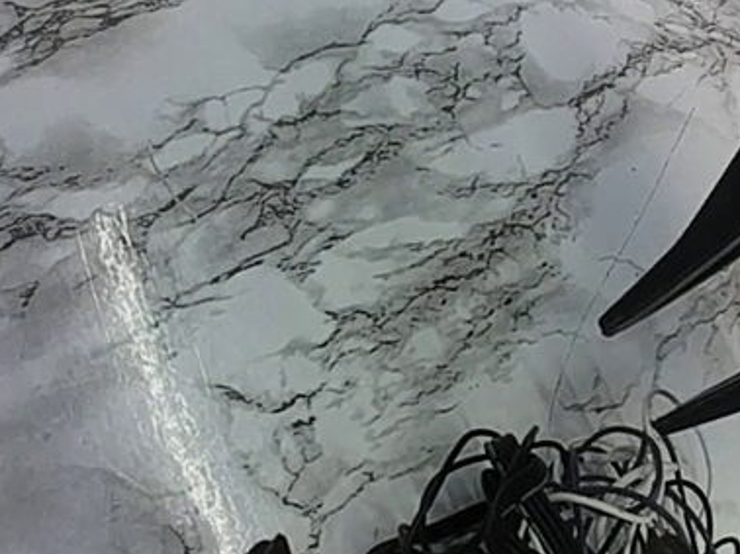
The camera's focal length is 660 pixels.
What's the distance between pixel x=46, y=145 and pixel x=329, y=124 in cm? A rough figure will do. -> 9
Along the viewing direction, how far away is pixel x=645, y=308 in cm? A rough figure will do. -> 17
Where along the depth axis is pixel x=396, y=49, counting from the camera in cm? A rough figure will do. -> 24
Is the separation between pixel x=457, y=179 and the camera under 50 cm? -> Yes
Is pixel x=46, y=145 at less than 40 cm from the camera? -> Yes
